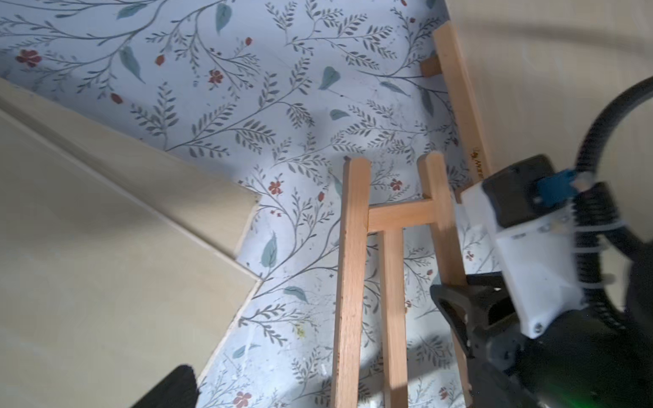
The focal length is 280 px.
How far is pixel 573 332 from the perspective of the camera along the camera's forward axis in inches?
5.85

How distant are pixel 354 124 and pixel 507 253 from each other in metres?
0.21

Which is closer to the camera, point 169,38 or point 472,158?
point 169,38

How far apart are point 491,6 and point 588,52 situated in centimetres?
9.4

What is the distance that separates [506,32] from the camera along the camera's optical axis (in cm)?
27.3

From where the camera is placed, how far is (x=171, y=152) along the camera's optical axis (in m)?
0.26

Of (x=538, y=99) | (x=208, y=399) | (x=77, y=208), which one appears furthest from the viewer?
(x=538, y=99)

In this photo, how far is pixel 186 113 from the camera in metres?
0.27

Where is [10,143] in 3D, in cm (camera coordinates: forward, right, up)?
(18.8, -20.1, 3.6)

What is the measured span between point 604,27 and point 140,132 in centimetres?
38.9

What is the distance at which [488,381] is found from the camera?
0.08m

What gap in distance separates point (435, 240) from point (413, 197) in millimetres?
99

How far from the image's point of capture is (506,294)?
178 millimetres

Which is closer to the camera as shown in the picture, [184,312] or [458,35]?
[184,312]

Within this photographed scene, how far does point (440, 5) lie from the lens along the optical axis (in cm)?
38.9

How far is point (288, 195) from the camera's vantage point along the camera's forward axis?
286 millimetres

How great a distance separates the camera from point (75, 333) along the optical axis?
7.01 inches

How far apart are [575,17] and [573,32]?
0.01m

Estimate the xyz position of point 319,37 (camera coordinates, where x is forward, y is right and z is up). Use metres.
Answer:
(0.325, -0.007, 0.172)

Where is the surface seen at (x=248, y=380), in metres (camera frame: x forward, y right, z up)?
(0.249, -0.070, -0.147)

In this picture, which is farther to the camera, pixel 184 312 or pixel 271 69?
pixel 271 69

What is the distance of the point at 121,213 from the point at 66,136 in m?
0.06

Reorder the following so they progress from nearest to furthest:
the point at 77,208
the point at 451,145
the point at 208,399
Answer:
the point at 77,208
the point at 208,399
the point at 451,145
